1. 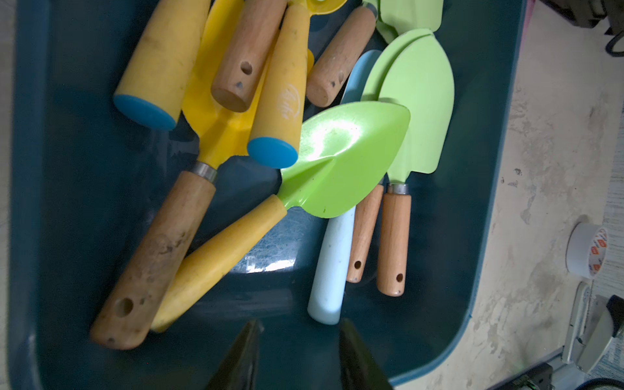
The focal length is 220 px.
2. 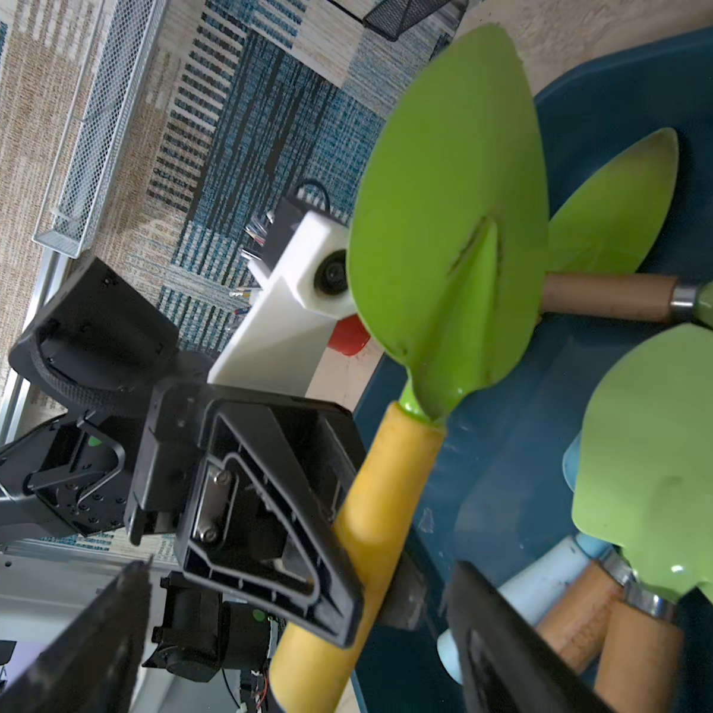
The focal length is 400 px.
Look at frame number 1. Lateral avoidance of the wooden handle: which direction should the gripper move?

Right.

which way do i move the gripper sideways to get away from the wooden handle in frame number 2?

Left.

